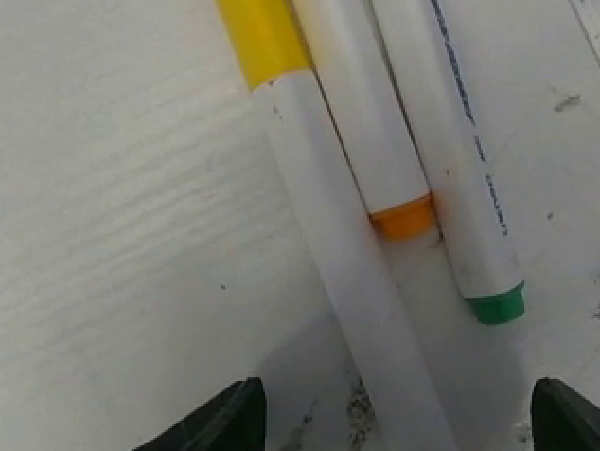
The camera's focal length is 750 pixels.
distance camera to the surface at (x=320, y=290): 16 centimetres.
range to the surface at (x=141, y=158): 15 centimetres.
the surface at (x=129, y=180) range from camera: 15 centimetres.
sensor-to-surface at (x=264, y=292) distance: 16 centimetres.
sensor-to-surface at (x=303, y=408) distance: 16 centimetres.
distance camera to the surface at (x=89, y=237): 15 centimetres.
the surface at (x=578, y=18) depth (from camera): 15 centimetres.
